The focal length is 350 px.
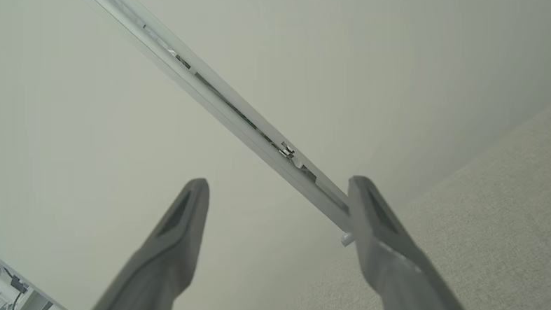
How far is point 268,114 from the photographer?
2.373 ft

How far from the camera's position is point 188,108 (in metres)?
0.745

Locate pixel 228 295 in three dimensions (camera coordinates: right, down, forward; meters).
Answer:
(-0.134, 0.398, 0.972)

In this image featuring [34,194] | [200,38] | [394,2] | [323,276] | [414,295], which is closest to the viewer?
[414,295]

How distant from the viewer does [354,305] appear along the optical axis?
0.368m

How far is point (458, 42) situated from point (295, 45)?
28.3cm

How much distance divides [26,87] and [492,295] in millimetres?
968

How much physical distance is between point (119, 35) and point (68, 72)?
0.165 meters

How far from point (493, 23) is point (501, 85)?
0.353 ft

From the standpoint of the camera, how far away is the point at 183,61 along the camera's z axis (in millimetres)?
714

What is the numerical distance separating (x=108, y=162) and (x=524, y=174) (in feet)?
2.754

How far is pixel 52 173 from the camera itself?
908 mm

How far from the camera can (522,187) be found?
1.015 feet

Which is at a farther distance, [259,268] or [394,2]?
[259,268]

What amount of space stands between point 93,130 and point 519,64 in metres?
0.886

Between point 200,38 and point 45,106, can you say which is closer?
point 200,38

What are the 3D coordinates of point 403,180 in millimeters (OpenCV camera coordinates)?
(266, 53, 722)

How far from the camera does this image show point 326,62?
2.137 ft

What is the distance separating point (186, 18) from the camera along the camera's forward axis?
26.44 inches

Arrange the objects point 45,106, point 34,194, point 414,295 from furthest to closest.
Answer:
point 34,194 → point 45,106 → point 414,295

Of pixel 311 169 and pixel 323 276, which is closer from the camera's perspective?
pixel 323 276

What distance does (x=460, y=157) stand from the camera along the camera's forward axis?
0.670 metres

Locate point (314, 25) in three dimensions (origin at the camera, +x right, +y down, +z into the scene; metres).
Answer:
(0.070, -0.234, 0.627)
